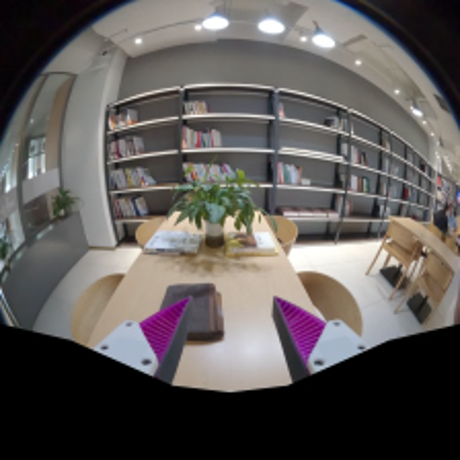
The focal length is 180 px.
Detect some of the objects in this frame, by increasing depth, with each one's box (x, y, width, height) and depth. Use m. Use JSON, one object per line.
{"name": "dark brown folded cloth", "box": [160, 283, 64, 58], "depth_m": 0.415}
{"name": "wooden chair", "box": [298, 271, 65, 64], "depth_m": 0.592}
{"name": "green potted plant", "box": [168, 162, 101, 86], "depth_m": 0.641}
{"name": "book", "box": [226, 232, 51, 25], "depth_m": 0.797}
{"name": "book", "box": [144, 230, 57, 25], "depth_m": 0.818}
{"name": "wooden chair", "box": [136, 216, 30, 30], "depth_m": 1.163}
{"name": "wooden chair", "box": [265, 216, 33, 39], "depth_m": 1.173}
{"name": "black metal bookshelf", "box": [105, 84, 330, 158], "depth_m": 1.890}

